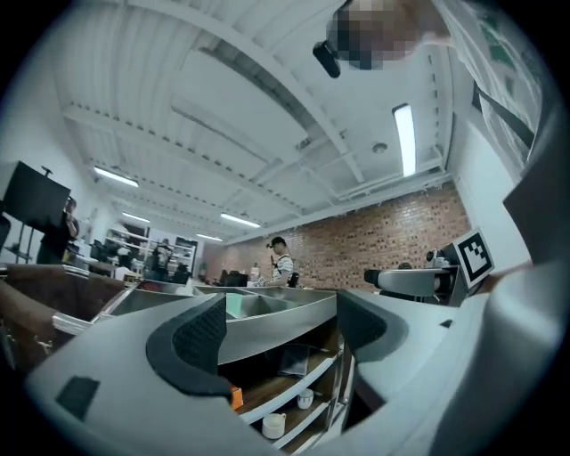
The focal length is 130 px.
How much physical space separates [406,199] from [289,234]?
296.4cm

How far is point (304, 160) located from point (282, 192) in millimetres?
1222

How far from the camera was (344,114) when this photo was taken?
126.1cm

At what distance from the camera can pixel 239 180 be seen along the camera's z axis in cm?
241.0

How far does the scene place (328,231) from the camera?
3.04m

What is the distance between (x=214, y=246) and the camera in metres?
5.49

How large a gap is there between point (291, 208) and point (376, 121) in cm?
252.8

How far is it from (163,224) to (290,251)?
439.2 centimetres

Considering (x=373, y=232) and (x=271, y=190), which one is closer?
(x=373, y=232)

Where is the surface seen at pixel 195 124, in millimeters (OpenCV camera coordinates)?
(-1181, -1384, 1345)

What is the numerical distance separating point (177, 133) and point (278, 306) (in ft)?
8.07

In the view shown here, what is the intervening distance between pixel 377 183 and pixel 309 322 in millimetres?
2559

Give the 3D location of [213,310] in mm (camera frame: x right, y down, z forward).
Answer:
(-42, 50, 67)

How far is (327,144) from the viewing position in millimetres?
1713

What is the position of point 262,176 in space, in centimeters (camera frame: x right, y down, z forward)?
(-40.3, -96.1, 245.7)

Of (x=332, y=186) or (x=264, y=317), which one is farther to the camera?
(x=332, y=186)

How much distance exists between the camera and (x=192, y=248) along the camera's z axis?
437.9 cm

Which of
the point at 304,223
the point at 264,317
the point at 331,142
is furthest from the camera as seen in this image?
the point at 304,223

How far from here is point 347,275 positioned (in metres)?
2.42

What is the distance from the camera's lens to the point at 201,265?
174.01 inches

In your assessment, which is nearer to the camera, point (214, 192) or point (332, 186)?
point (332, 186)

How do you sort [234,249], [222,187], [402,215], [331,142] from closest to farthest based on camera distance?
[331,142] < [402,215] < [222,187] < [234,249]

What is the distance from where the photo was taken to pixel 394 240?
196.4cm
